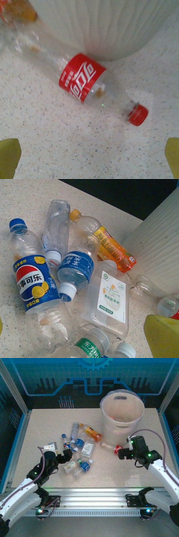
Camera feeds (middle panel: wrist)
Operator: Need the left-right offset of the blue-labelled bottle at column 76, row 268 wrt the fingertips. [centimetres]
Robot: Right 0.6 centimeters.
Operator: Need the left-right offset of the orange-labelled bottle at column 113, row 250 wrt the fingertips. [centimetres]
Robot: Right 9.8 centimeters.
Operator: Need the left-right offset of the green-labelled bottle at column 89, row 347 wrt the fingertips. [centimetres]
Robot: Right 2.4 centimeters.
